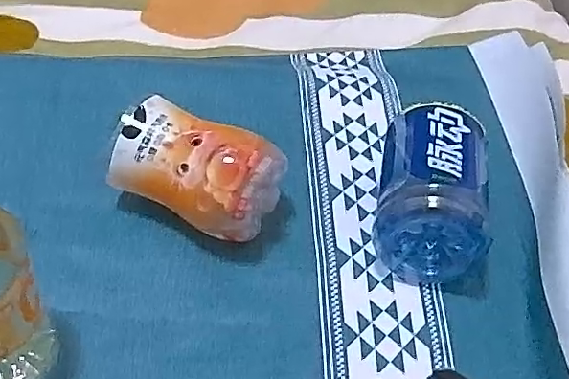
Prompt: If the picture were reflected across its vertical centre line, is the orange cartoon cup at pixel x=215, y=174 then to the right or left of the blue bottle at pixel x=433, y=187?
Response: right

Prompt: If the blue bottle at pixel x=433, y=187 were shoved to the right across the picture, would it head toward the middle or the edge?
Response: the edge

